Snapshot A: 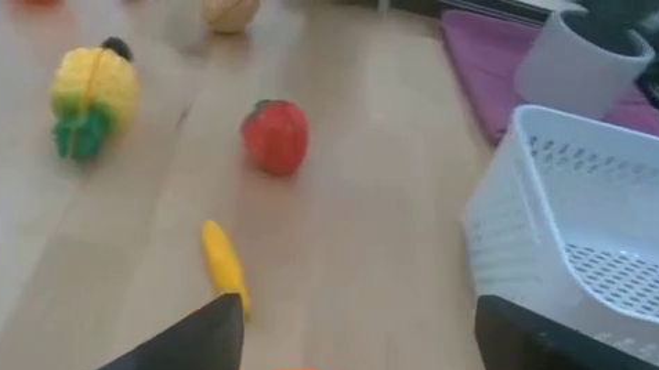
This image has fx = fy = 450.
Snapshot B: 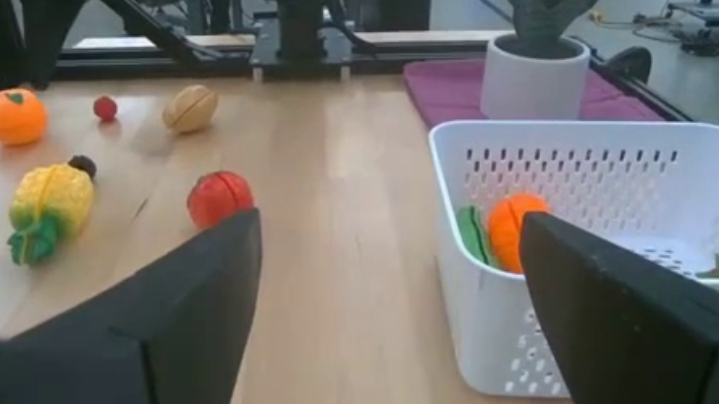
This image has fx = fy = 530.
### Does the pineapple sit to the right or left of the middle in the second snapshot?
Left

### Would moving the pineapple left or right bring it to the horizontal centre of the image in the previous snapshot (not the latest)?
Right

